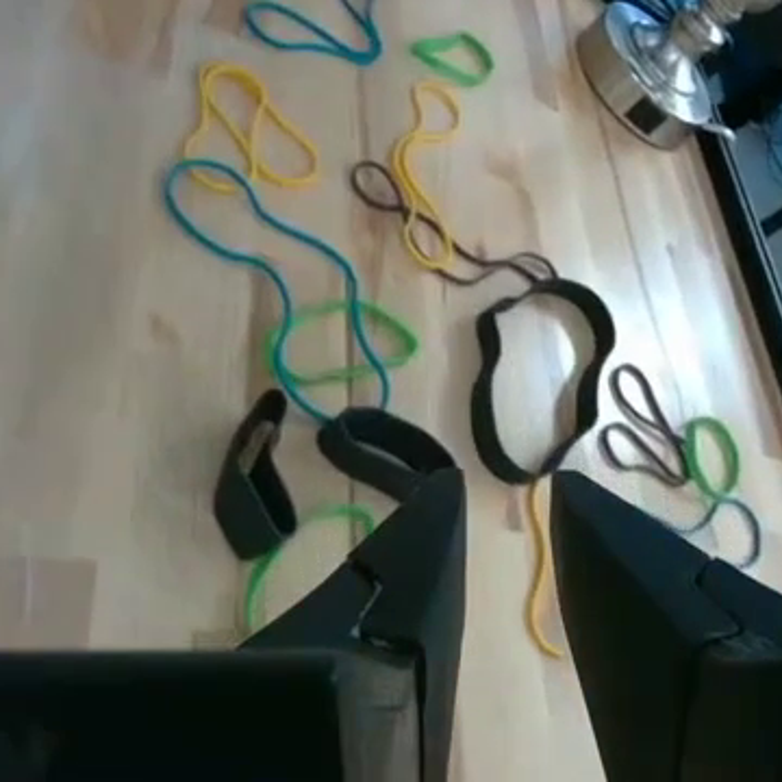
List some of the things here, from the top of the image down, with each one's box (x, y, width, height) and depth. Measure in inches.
green rubber band: [411, 33, 82, 54]; 17.7 in
yellow rubber band: [182, 61, 137, 132]; 12.7 in
yellow rubber band: [391, 80, 70, 189]; 15.0 in
black elastic band: [350, 159, 208, 128]; 16.4 in
black elastic band: [471, 278, 146, 206]; 13.0 in
green rubber band: [265, 300, 154, 87]; 13.1 in
black elastic band: [597, 363, 94, 126]; 16.3 in
black elastic band: [213, 389, 85, 171]; 9.3 in
black elastic band: [317, 408, 139, 94]; 11.2 in
green rubber band: [243, 504, 133, 130]; 10.9 in

